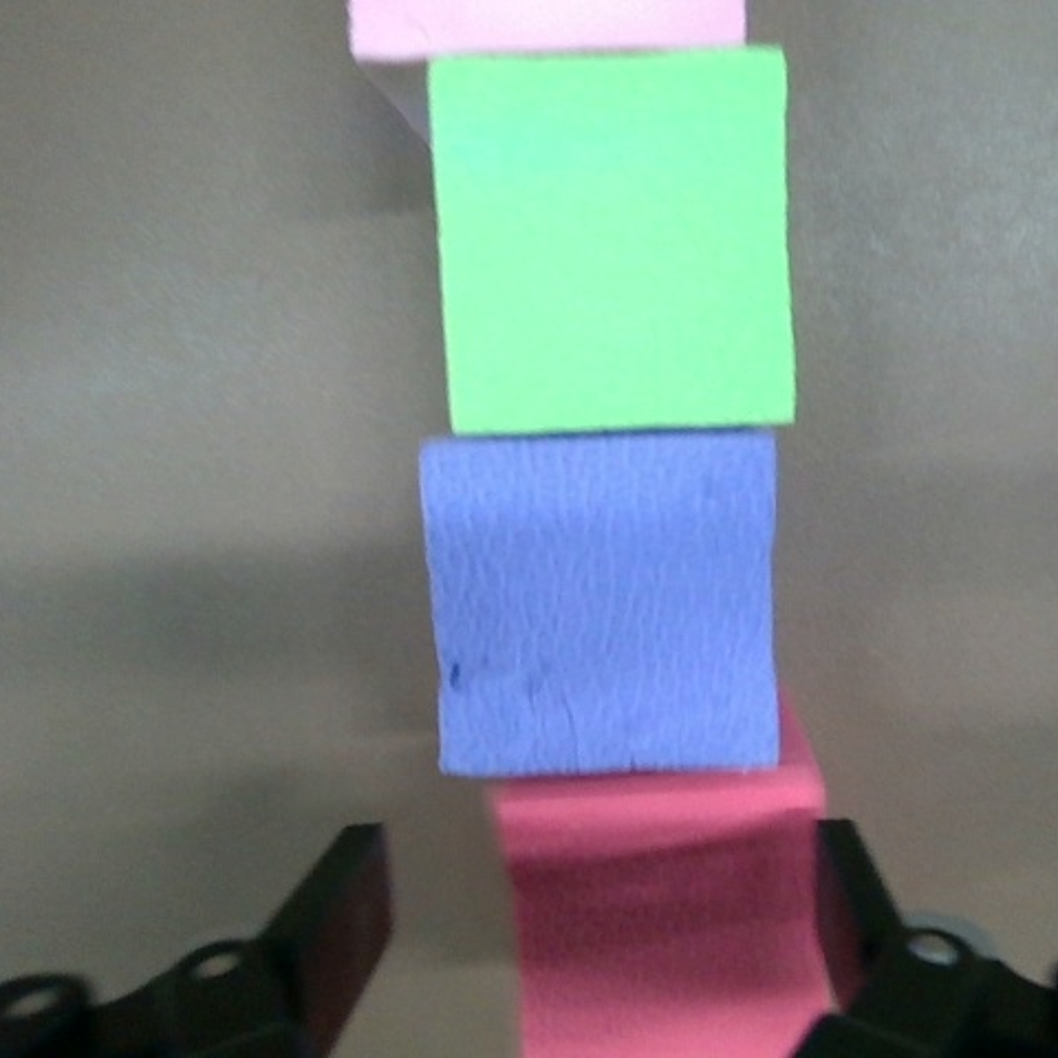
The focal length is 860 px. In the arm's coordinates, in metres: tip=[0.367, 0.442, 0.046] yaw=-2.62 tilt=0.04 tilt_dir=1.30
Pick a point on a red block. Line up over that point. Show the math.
Red block: pixel (657, 904)
Where the gripper would land: (604, 842)
Offset right in the image ≈ 0.010 m
Offset up in the image ≈ -0.005 m
Image right, in the arm's axes = (cos(yaw), sin(yaw)) = (cos(-2.62), sin(-2.62)) = (-0.867, -0.498)
Image up, in the arm's axes = (-sin(yaw), cos(yaw)) = (0.498, -0.867)
Move = offset right * image right + offset up * image up = 0.010 * (-0.867, -0.498) + (-0.005) * (0.498, -0.867) = (-0.011, -0.001) m
Goal = tip + move = (0.367, 0.442) + (-0.011, -0.001) = (0.356, 0.441) m
Length of the move = sqrt((-0.011)^2 + (-0.001)^2) = 0.011 m
Already lined up (within 0.02 m)? 0.011 < 0.02, so yes
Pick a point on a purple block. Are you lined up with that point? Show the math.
Purple block: pixel (602, 600)
Where the gripper would land: (604, 842)
Offset right in the image ≈ 0.002 m
Offset up in the image ≈ 0.052 m
Image right, in the arm's axes = (cos(yaw), sin(yaw)) = (cos(-2.62), sin(-2.62)) = (-0.867, -0.498)
Image up, in the arm's axes = (-sin(yaw), cos(yaw)) = (0.498, -0.867)
Move = offset right * image right + offset up * image up = 0.002 * (-0.867, -0.498) + 0.052 * (0.498, -0.867) = (0.024, -0.046) m
Goal = tip + move = (0.367, 0.442) + (0.024, -0.046) = (0.391, 0.396) m
Length of the move = sqrt(0.024^2 + (-0.046)^2) = 0.052 m
Lined up (within 0.02 m)? 0.052 >= 0.02, so no
